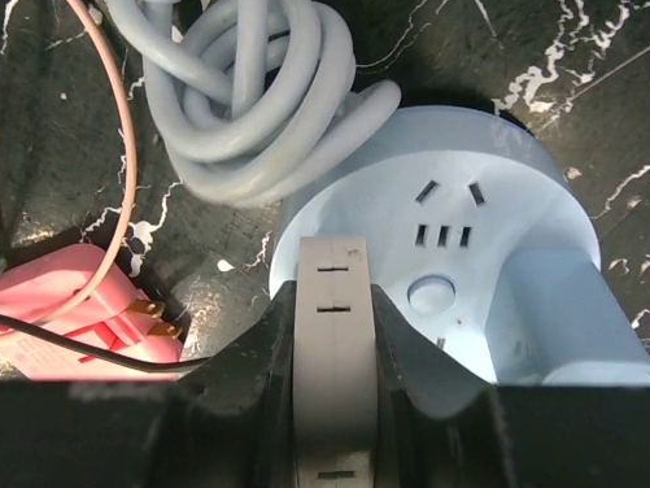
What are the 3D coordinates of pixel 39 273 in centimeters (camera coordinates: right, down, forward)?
(-9.6, 1.0, 17.4)

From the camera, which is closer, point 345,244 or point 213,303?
point 345,244

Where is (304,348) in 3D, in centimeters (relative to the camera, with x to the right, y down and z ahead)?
(-0.4, 2.1, 10.6)

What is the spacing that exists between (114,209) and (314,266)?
9.0cm

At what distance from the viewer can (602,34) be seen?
14.1cm

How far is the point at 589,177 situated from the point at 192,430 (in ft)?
0.529

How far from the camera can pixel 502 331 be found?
14.5 centimetres

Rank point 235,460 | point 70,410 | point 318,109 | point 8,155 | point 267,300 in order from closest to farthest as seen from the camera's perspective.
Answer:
1. point 70,410
2. point 235,460
3. point 318,109
4. point 8,155
5. point 267,300

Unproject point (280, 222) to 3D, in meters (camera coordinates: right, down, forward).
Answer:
(-0.013, -0.007, 0.156)

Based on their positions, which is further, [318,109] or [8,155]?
[8,155]

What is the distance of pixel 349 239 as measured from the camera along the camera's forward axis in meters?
0.128

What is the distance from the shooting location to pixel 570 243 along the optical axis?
143 mm

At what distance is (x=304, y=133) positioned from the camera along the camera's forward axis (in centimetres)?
10.5

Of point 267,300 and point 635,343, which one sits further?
point 267,300

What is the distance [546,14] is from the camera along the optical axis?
13.8 cm

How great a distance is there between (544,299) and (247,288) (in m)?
0.108

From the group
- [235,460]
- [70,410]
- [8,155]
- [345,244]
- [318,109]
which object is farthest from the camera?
[8,155]

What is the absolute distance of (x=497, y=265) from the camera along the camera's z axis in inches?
5.85

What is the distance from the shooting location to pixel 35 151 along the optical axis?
0.163 m

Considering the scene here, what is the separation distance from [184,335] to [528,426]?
0.191 metres

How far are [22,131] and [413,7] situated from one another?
0.125 m

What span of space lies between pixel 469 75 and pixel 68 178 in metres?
0.132

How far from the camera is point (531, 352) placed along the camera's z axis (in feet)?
0.409
